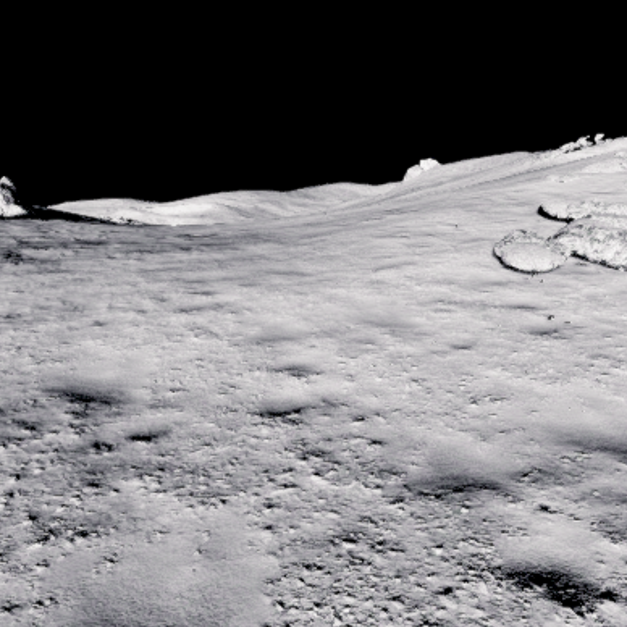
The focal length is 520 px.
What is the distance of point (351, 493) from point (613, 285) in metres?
7.10

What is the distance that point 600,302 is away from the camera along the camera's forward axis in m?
8.09

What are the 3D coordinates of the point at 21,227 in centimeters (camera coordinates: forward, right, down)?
(2599, -1306, -376)

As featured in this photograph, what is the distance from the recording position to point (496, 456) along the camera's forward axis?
176 inches

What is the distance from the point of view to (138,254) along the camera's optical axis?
15.9m

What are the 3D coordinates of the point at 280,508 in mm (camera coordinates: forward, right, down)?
(4014, -243, 1548)

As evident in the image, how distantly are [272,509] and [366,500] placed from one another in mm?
743

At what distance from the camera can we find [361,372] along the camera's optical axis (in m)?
6.45

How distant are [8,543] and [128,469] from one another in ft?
3.45

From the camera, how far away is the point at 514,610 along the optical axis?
2878mm

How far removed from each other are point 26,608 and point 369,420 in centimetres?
319

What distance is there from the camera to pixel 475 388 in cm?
580

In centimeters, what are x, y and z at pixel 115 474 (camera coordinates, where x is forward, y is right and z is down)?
(469, -171, 144)

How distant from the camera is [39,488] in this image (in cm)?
456

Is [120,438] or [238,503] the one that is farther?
[120,438]

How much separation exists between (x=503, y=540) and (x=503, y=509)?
0.34 m

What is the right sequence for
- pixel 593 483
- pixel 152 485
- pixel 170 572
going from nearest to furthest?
pixel 170 572
pixel 593 483
pixel 152 485

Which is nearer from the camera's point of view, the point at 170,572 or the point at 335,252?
the point at 170,572

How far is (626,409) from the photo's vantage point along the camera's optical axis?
200 inches

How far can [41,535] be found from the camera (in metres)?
3.95

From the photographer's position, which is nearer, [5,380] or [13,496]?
[13,496]

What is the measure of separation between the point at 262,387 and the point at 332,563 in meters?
3.12

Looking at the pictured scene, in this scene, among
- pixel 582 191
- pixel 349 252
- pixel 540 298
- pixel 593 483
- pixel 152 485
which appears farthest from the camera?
pixel 582 191
